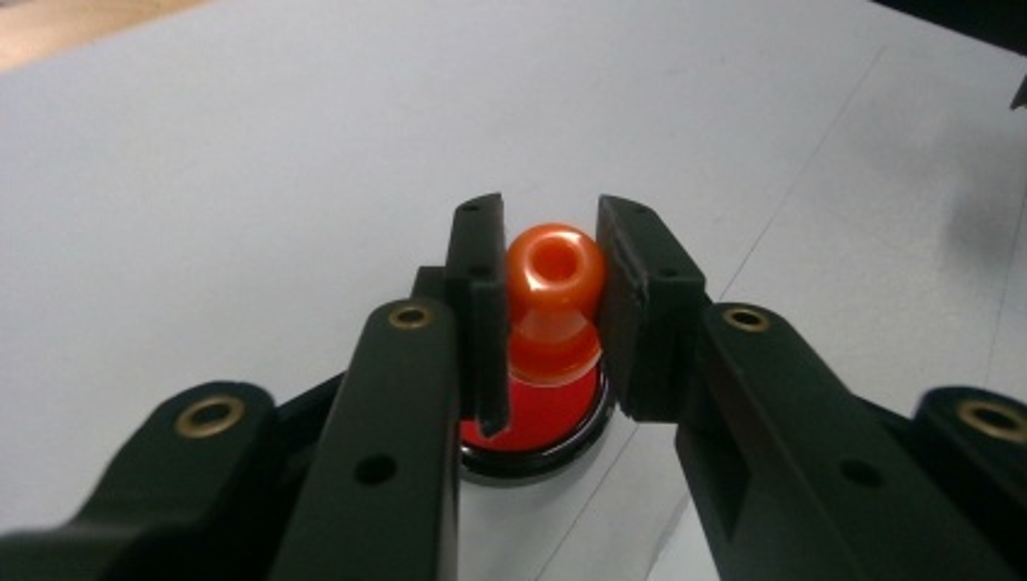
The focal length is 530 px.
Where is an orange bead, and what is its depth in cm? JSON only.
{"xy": [553, 257], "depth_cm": 10.2}
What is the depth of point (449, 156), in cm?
22.6
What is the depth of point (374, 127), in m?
0.23
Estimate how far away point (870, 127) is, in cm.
27.8
